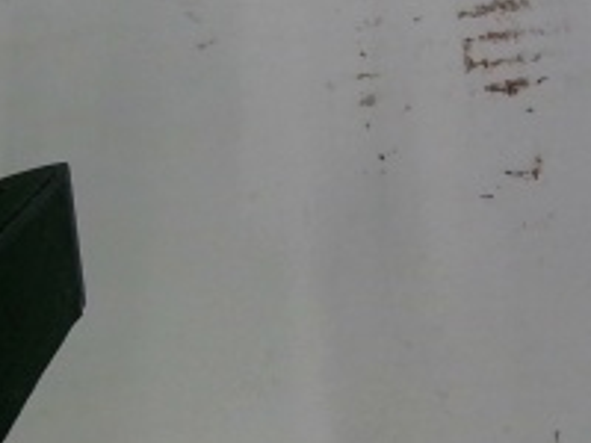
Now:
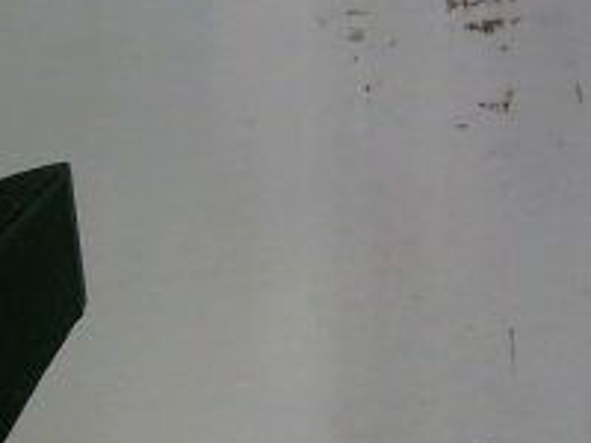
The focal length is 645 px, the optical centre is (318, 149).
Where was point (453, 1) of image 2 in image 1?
[472, 61]
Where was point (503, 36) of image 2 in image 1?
[528, 98]
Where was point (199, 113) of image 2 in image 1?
[198, 188]
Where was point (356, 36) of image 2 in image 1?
[367, 101]
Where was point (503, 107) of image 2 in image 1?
[532, 175]
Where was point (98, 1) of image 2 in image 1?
[93, 70]
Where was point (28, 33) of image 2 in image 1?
[17, 106]
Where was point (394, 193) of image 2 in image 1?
[415, 273]
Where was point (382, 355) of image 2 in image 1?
out of view
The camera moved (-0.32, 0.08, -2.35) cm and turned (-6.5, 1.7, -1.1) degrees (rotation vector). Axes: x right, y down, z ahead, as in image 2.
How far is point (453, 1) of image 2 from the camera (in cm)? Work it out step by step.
In image 1: (472, 61)
Lens distortion: small
Without the rotation = (472, 61) rotated by (6.5, -1.7, 1.1) degrees = (457, -11)
Disparity in y = -11 - 1 = -12 px
Pixels from centre = -11 - 149 = -160 px
Depth = (focal length * move down - pixels from centre * move ahead) / disparity = (645 * 0.08 - (-160) * (-2.35)) / (-12) = (51.6 - 376) / (-12) = -324.4 / (-12) = 27.0 cm
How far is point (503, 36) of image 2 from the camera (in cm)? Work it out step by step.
In image 1: (528, 98)
Lens distortion: small
Without the rotation = (528, 98) rotated by (6.5, -1.7, 1.1) degrees = (512, 28)
Disparity in x = 512 - 503 = 9 px, too small to triangulate
Depth: about 26.9 cm
